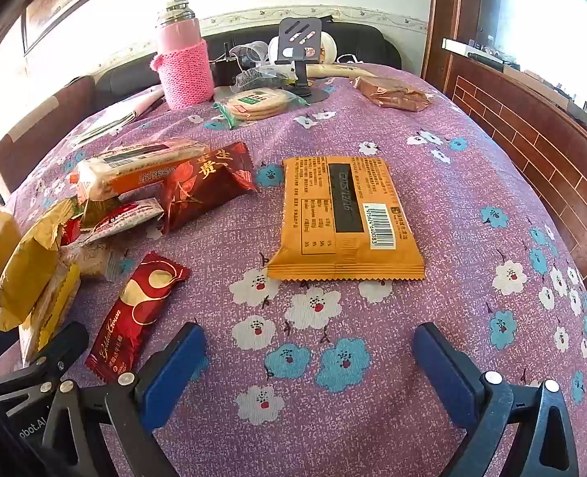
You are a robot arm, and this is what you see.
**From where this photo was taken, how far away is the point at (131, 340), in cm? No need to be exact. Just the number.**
10

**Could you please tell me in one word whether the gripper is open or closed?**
Open

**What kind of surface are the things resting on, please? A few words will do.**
A purple floral tablecloth

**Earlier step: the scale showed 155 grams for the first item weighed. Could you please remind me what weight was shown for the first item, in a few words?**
155 grams

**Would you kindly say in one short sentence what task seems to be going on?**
The gripper seems to be getting ready to pick up or sort packaged snacks.

